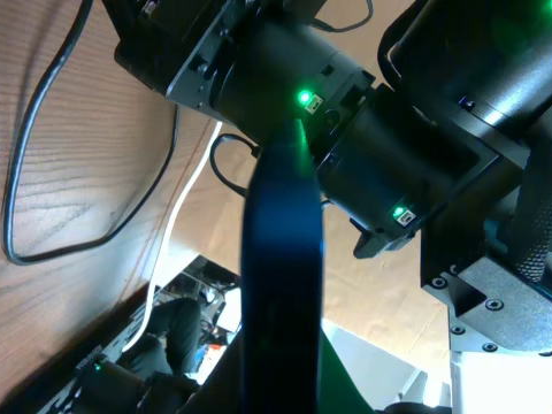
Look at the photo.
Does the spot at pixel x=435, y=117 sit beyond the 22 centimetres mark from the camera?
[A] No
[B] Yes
[A] No
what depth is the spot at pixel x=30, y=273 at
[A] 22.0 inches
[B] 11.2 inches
[B] 11.2 inches
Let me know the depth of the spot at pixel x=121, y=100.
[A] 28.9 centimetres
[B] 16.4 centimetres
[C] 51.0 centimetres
[A] 28.9 centimetres
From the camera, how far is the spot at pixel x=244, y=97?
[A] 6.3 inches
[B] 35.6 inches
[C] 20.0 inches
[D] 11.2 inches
[A] 6.3 inches
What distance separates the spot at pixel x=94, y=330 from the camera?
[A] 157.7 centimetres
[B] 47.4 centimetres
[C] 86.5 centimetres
[B] 47.4 centimetres
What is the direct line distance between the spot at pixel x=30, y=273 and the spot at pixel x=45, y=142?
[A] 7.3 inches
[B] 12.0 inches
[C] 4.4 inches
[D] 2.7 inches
[C] 4.4 inches
